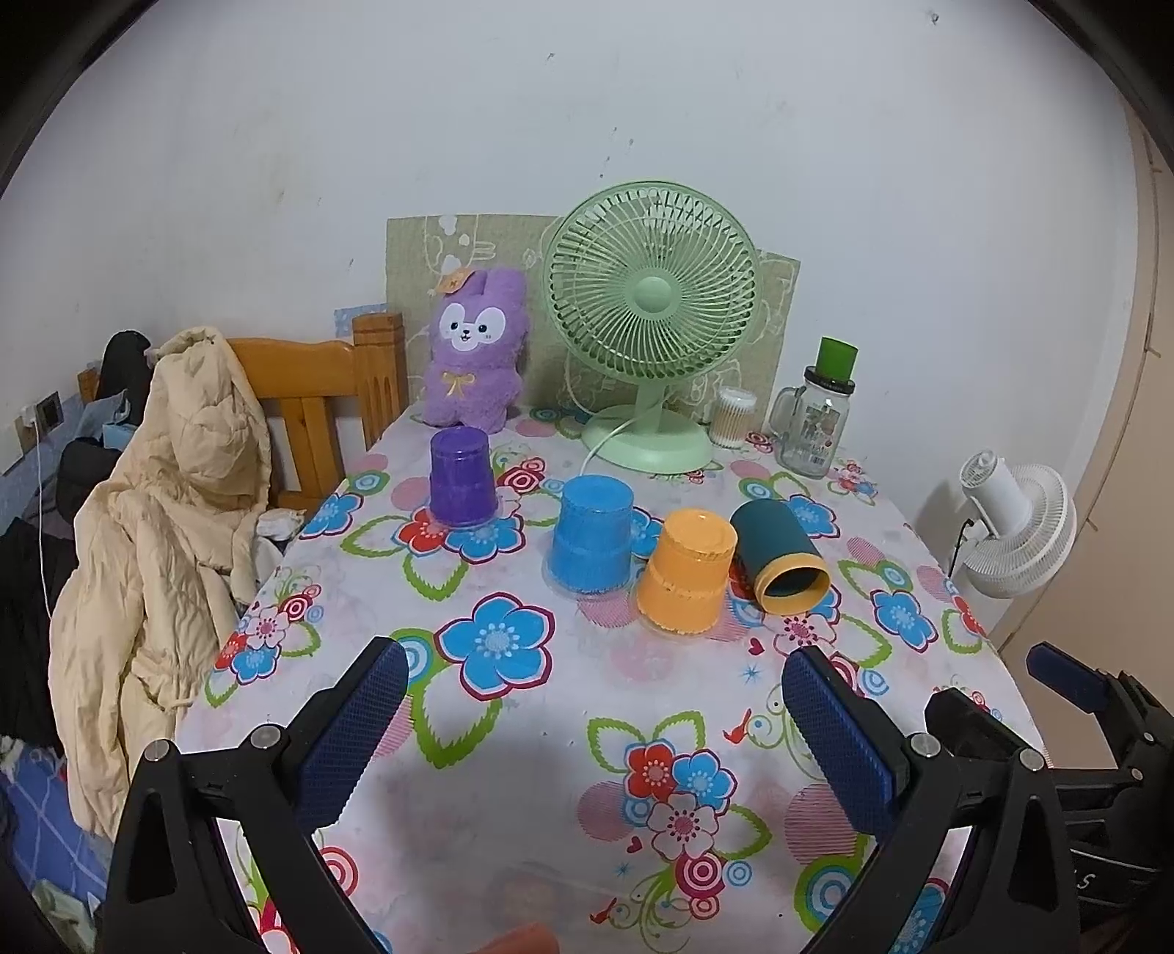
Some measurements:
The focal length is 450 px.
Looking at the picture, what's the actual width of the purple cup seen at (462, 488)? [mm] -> Around 58 millimeters
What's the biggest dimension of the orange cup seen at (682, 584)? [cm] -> Around 9 centimeters
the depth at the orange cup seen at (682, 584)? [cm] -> Around 30 centimeters
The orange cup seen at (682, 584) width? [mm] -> Around 57 millimeters
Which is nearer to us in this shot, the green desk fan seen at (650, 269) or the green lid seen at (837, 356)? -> The green desk fan
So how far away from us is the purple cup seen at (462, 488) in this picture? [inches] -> Around 15 inches
